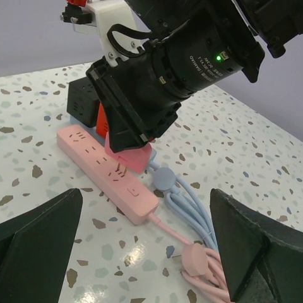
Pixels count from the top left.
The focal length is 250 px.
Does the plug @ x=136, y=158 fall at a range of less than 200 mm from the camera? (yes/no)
No.
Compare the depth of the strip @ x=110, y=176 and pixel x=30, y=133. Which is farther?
Pixel x=30, y=133.
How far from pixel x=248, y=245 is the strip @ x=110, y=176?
About 291 mm.
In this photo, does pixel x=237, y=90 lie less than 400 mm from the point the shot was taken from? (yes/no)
No.
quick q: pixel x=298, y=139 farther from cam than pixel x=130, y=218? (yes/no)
Yes.
